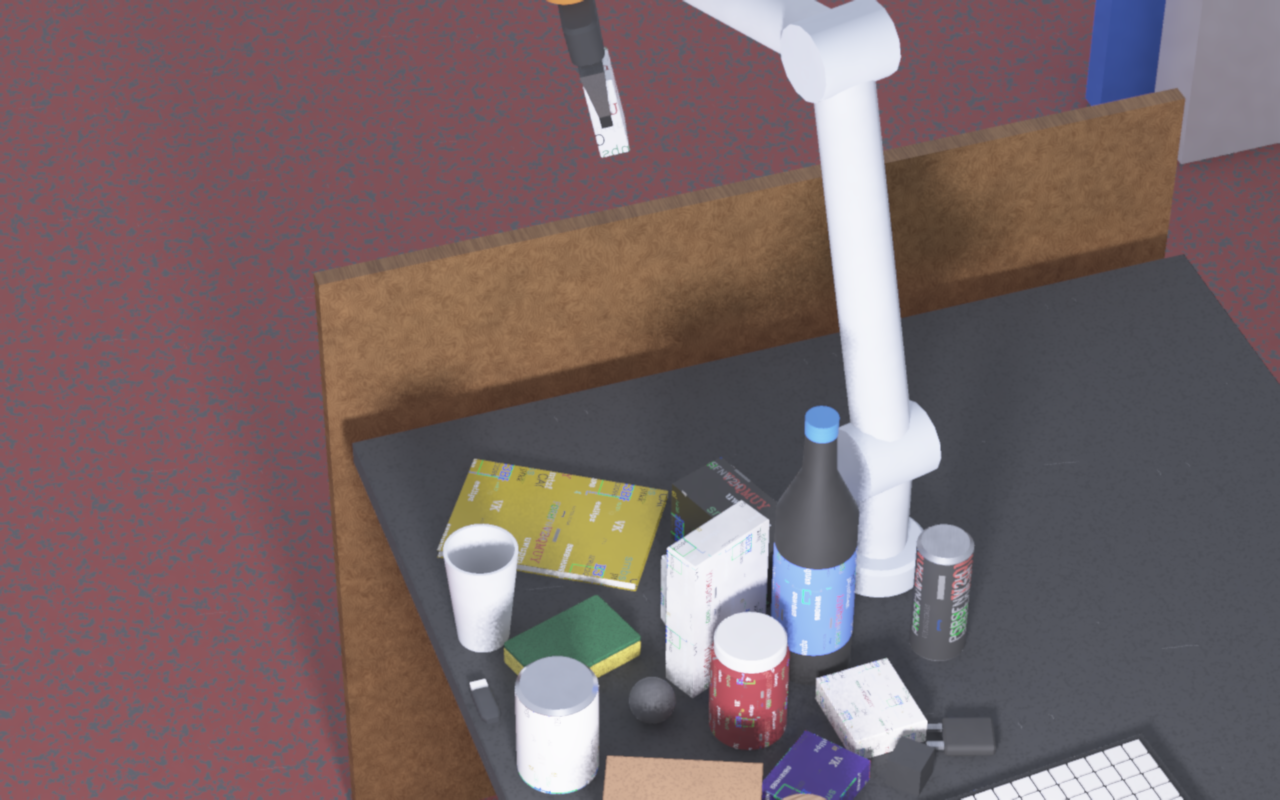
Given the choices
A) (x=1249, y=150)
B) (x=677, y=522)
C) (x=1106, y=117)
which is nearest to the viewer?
(x=677, y=522)

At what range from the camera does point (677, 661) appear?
3.285 meters

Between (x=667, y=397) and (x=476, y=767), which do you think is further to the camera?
(x=476, y=767)

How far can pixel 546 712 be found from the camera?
313.4 cm

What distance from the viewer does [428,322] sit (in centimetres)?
356.8

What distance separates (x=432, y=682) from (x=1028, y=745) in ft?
2.874

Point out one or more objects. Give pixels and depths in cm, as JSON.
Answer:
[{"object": "jar", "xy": [749, 681], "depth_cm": 318.0}, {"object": "sponge", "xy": [577, 639], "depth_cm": 331.7}]

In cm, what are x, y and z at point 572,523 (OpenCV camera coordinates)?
(-6.6, 12.0, 345.8)

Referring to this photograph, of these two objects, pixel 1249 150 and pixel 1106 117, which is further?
pixel 1249 150

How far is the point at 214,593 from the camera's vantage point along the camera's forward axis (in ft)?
14.123

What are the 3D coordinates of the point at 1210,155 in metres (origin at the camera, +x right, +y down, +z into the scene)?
(0.796, -0.341, 4.952)

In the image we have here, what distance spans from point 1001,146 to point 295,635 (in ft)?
3.659

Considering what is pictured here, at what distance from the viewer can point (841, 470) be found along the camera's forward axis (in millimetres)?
3333

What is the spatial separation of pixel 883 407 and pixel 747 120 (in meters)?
1.792

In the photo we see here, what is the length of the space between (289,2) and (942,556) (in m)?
2.259

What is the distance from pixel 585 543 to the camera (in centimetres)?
343.7

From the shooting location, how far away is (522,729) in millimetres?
3167

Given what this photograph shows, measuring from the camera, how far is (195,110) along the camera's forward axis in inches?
198.15
